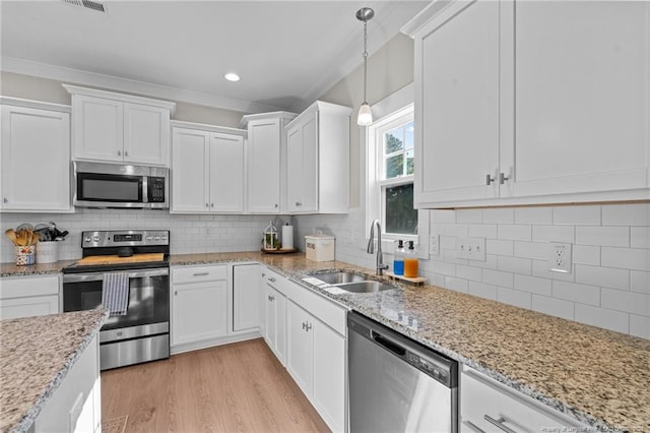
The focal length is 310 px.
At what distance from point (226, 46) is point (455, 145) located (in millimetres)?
2174

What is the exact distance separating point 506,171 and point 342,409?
1.40m

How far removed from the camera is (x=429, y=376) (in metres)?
1.10

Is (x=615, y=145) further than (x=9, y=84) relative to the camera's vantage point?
No

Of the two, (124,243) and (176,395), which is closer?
(176,395)

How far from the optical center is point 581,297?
4.10ft

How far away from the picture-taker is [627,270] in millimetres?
1126

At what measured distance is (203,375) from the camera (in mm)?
2588

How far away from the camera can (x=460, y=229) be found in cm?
179

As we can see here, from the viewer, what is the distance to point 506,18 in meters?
1.20

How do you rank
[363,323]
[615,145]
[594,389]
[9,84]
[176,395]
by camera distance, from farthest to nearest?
[9,84] > [176,395] > [363,323] > [615,145] > [594,389]

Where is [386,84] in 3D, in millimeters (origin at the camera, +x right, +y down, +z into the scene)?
(464, -993, 2355)

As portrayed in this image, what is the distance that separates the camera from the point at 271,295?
110 inches

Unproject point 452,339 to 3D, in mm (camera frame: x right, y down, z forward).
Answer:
(440, 426, 1078)

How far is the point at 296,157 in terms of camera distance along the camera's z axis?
3.17m

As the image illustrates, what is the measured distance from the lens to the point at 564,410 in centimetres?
71

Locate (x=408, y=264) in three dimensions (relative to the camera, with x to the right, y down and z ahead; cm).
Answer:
(54, 31, 201)

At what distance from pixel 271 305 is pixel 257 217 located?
1.46 metres

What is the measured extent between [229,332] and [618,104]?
326 centimetres

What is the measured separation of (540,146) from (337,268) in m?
1.71

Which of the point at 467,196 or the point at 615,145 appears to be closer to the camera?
the point at 615,145

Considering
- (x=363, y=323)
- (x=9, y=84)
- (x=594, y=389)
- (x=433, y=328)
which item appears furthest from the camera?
(x=9, y=84)

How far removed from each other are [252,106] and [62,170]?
2060 millimetres
